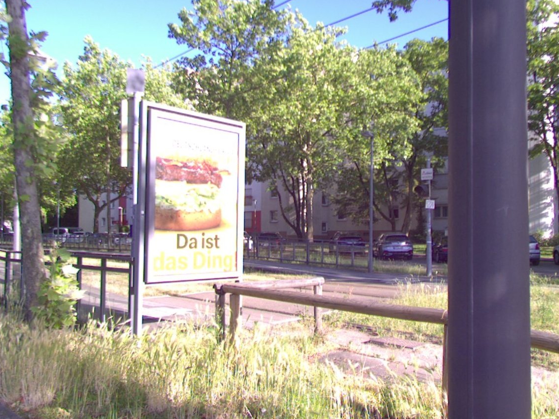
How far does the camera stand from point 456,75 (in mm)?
2078

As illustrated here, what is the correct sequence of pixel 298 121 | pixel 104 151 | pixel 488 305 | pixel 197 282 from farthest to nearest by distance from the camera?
pixel 104 151 → pixel 298 121 → pixel 488 305 → pixel 197 282

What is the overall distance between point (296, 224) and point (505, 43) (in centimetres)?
4916

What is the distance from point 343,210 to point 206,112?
135 feet

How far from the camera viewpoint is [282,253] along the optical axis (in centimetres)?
1935

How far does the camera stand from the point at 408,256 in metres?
25.5

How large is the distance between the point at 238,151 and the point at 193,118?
75cm

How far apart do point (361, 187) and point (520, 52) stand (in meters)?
42.0

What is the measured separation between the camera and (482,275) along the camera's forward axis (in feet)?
45.7

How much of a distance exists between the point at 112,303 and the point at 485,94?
8708 mm

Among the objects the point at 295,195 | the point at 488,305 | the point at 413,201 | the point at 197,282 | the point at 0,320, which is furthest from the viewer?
the point at 295,195

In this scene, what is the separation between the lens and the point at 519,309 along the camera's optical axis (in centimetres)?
815

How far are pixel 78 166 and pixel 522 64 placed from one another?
39.3m

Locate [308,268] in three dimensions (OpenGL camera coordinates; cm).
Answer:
(108, -207, -1789)

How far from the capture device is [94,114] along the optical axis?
2865cm

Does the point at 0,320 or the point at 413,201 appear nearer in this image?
the point at 0,320

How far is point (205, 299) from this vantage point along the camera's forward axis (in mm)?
10270

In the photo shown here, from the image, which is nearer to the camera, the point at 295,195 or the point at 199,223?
the point at 199,223

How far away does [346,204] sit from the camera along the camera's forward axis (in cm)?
4513

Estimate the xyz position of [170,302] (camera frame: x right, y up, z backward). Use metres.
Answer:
(-2.10, -1.76, -9.68)

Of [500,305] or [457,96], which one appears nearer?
[457,96]

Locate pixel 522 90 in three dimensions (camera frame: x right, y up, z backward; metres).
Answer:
(0.95, 0.45, -1.88)

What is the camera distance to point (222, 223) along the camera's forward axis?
6050mm
